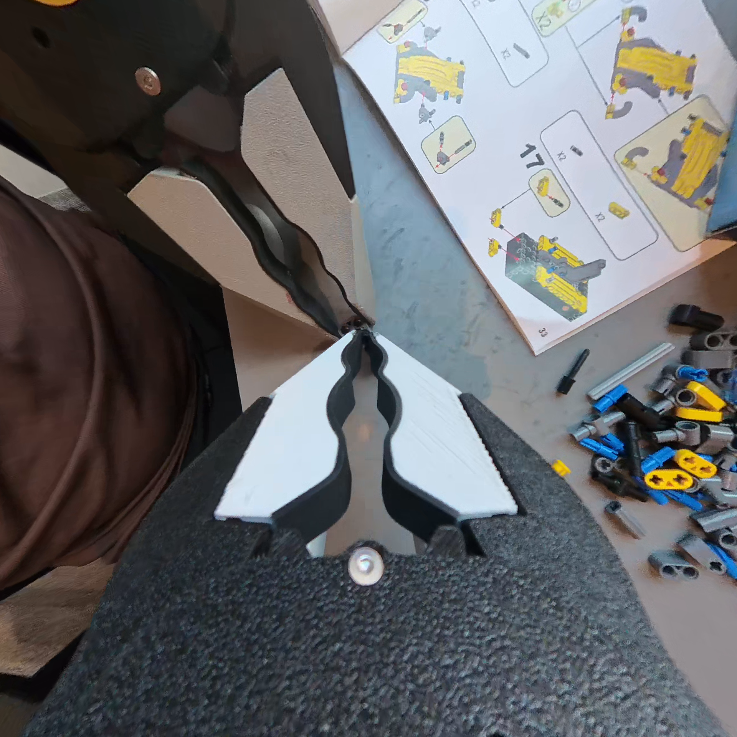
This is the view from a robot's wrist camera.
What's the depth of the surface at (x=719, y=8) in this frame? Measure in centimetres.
Roughly 12.9 centimetres
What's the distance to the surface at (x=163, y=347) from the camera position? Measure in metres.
Roughly 0.282 metres
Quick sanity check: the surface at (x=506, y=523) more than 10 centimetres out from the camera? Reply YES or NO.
NO
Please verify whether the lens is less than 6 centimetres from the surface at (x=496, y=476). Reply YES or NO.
NO
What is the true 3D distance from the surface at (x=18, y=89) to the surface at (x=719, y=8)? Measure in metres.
Roughly 0.256 metres
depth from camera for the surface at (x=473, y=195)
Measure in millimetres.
Roughly 151 millimetres
